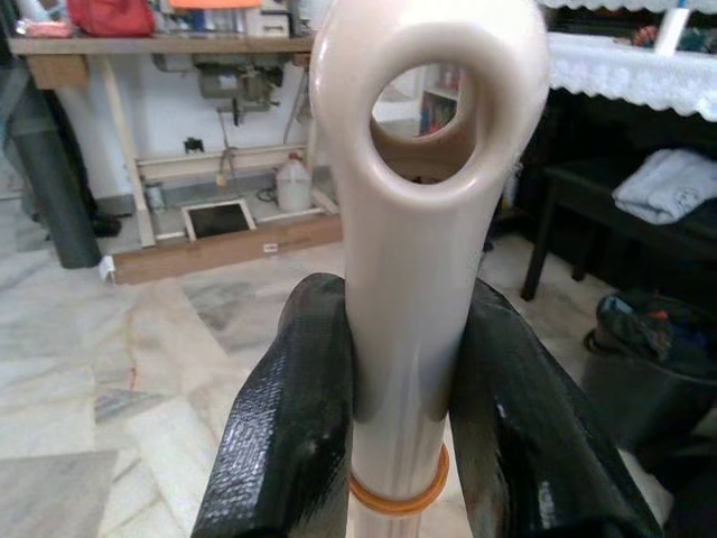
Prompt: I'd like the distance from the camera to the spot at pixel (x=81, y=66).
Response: 1245 mm

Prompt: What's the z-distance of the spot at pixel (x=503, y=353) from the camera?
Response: 71 mm

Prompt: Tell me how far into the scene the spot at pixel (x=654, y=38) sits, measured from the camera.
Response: 1193 mm

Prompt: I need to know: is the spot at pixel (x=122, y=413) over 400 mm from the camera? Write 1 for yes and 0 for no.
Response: 1

